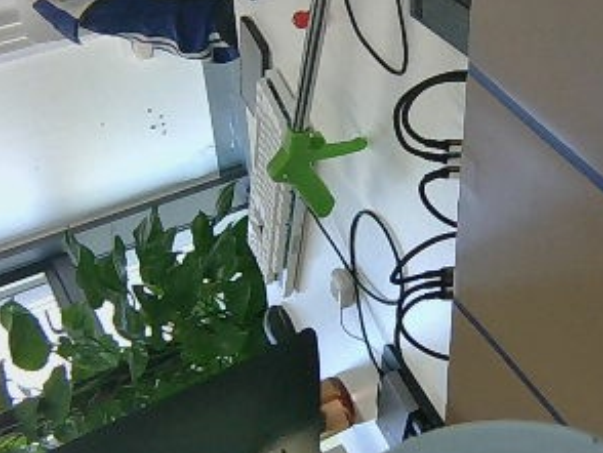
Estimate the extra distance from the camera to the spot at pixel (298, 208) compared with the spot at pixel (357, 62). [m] 0.33 meters
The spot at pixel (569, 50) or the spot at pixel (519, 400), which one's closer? The spot at pixel (569, 50)
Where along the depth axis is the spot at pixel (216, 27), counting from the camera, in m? 1.69 meters
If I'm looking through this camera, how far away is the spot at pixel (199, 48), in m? 1.71 meters
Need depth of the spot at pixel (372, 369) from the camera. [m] 1.35 meters
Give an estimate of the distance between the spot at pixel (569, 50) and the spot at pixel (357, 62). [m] 0.49 meters
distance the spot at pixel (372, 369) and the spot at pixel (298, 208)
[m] 0.25 meters
